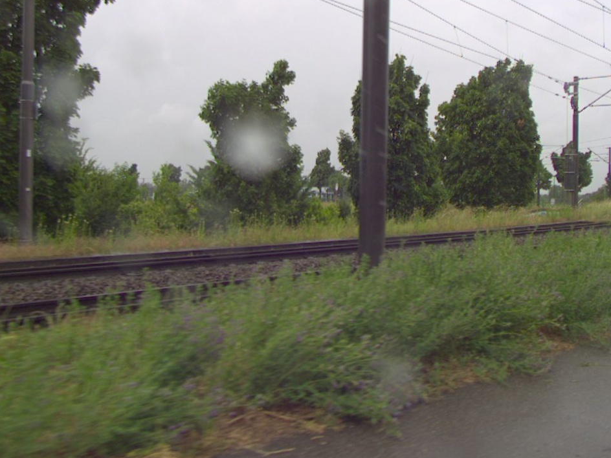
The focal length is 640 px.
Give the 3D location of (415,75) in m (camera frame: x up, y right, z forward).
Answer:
(7.30, 5.40, 31.57)

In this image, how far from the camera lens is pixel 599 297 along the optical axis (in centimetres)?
665

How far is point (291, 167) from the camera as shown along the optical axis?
23.4m

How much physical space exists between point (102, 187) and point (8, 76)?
849 inches

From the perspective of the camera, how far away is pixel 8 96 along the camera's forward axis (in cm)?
1529

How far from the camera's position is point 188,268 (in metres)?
10.4

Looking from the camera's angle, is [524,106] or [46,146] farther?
[524,106]

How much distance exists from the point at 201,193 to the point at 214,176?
1467mm

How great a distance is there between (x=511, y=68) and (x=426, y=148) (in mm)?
13064

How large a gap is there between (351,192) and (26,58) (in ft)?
59.2

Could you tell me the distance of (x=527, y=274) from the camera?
20.8 feet

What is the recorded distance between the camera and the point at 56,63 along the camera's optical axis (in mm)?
15835

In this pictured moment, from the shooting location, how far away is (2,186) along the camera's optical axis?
15214 millimetres

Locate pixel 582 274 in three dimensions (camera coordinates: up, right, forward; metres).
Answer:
(-0.41, 2.64, 6.28)

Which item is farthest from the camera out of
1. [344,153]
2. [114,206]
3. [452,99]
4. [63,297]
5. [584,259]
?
[452,99]

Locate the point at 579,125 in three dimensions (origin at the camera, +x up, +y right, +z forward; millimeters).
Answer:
(5230, 14408, 34142)

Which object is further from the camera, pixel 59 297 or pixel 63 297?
pixel 63 297

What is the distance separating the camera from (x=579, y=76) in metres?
33.8

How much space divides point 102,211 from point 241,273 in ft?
90.7

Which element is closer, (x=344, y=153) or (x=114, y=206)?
(x=344, y=153)

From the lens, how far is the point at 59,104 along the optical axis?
54.0 ft

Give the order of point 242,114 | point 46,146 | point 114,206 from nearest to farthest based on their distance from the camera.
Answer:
point 46,146 → point 242,114 → point 114,206

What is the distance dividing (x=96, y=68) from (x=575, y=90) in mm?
25610
